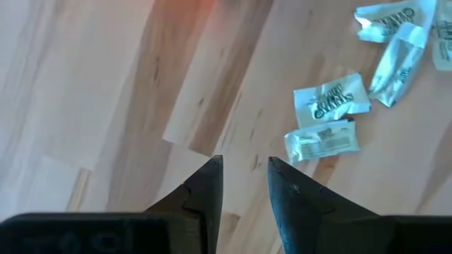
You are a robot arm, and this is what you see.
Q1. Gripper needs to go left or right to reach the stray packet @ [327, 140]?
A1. right

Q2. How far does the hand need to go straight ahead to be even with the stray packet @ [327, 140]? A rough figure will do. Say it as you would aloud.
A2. eight centimetres

